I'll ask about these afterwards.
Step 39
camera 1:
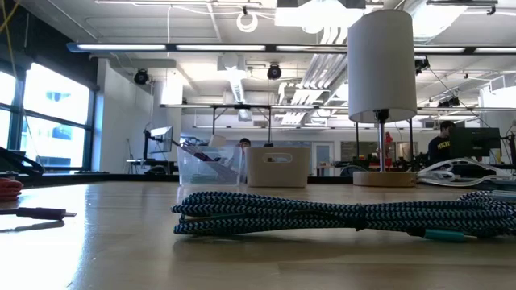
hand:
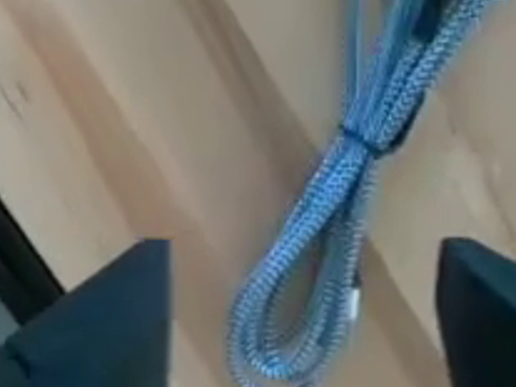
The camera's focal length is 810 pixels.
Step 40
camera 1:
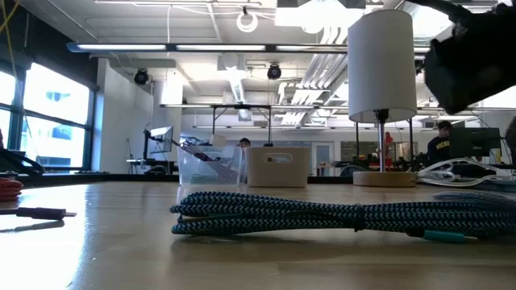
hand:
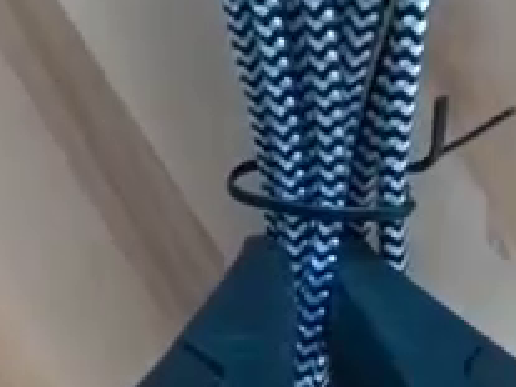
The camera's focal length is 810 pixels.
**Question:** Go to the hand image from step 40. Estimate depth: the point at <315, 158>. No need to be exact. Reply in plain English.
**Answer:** Depth: 10 cm.

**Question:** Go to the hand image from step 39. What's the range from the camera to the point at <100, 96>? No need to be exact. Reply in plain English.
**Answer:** Maybe 24 cm.

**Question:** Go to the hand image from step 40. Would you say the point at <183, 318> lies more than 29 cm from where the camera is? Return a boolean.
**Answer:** false

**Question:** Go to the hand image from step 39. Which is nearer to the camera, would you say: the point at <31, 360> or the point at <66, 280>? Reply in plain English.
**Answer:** Closer: the point at <31, 360>

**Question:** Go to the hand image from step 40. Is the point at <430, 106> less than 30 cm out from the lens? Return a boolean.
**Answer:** true

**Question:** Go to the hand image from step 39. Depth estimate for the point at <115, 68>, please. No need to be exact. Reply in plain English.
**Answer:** I'd say 24 cm.

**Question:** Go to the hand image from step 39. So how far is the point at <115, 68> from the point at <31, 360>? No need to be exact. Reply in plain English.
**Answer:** About 17 cm apart.

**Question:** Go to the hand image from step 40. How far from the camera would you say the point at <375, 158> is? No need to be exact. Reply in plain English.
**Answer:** Maybe 10 cm.

